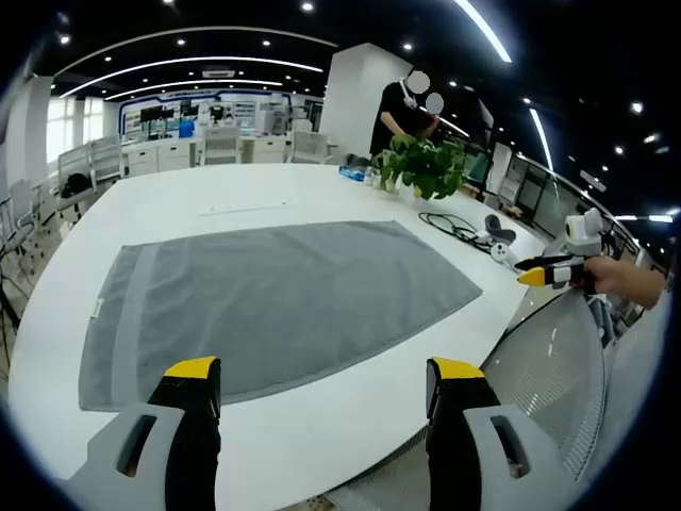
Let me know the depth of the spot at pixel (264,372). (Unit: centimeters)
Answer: It's 21.5 centimeters away.
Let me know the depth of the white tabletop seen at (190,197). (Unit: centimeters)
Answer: It's 57.1 centimeters away.
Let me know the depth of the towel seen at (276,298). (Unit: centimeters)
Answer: It's 31.2 centimeters away.
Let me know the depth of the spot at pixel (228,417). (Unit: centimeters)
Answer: It's 16.0 centimeters away.
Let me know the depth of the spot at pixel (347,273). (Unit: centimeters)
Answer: It's 39.6 centimeters away.
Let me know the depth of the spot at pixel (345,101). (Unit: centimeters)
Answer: It's 299.5 centimeters away.
